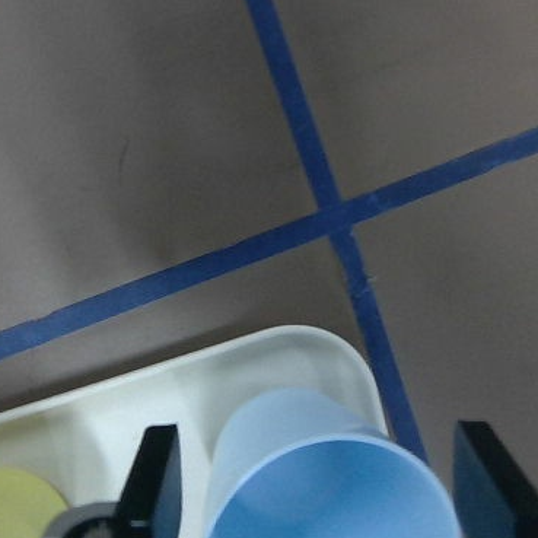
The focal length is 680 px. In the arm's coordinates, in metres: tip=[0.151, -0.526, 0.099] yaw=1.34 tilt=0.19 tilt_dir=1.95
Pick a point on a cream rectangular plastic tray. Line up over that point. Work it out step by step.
Cream rectangular plastic tray: pixel (76, 436)
Where the gripper would land: (255, 357)
Gap right in the image ≈ -0.070 m
Gap up in the image ≈ -0.027 m
Image right, in the arm's axes = (cos(yaw), sin(yaw)) = (cos(1.34), sin(1.34)) = (0.229, 0.973)
Image up, in the arm's axes = (-sin(yaw), cos(yaw)) = (-0.973, 0.229)
Move = gap right * image right + gap up * image up = -0.070 * (0.229, 0.973) + (-0.027) * (-0.973, 0.229) = (0.010, -0.074) m
New position = tip + move = (0.151, -0.526) + (0.010, -0.074) = (0.161, -0.600) m
Length of the move = sqrt(0.010^2 + (-0.074)^2) = 0.075 m
Lined up to begin with (within 0.02 m)? 0.075 >= 0.02, so no
